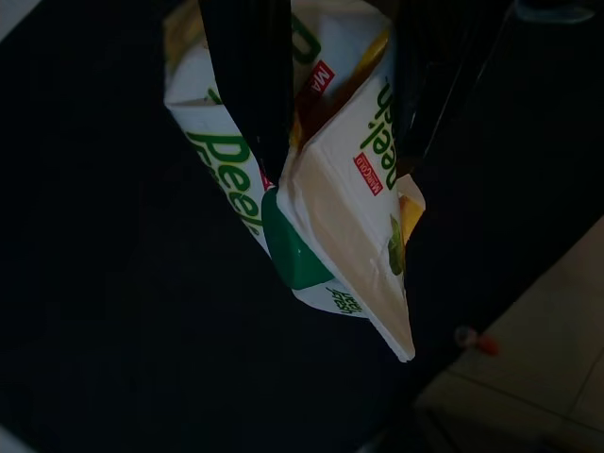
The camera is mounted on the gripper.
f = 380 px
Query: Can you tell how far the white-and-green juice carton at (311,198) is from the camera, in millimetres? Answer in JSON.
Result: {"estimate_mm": 76}
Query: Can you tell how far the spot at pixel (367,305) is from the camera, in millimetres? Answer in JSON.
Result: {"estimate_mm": 82}
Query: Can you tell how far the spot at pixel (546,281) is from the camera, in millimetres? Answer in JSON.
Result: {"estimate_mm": 776}
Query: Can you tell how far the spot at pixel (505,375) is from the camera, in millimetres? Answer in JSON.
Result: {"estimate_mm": 795}
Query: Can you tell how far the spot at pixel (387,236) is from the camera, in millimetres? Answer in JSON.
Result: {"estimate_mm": 89}
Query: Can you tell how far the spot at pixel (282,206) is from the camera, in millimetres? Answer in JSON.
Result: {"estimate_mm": 78}
